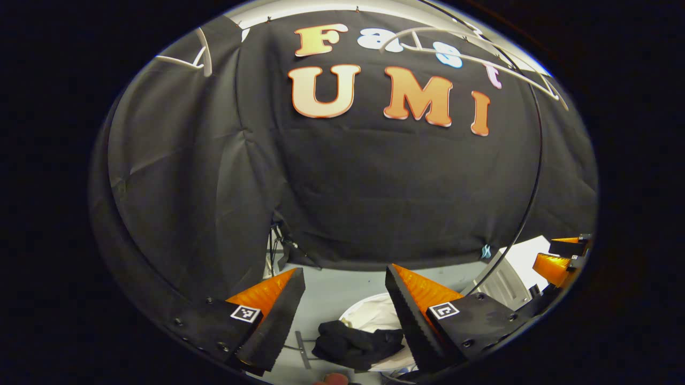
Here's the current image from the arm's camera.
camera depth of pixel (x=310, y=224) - 104.4 centimeters
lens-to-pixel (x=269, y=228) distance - 93.3 centimeters
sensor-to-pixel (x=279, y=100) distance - 68.7 centimeters
